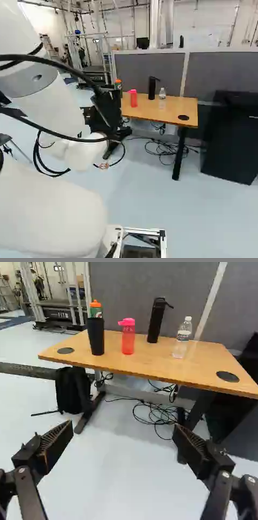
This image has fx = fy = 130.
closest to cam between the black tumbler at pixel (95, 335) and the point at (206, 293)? black tumbler at pixel (95, 335)
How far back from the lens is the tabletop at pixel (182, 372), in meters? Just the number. 0.609
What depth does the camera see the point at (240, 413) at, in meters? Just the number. 0.824
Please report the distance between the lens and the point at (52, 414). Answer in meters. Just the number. 1.243
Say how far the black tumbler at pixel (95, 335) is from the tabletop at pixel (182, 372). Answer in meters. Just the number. 0.445
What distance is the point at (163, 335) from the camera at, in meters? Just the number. 1.040
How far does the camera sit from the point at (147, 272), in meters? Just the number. 0.845
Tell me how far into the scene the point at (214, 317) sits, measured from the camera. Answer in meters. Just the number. 0.897
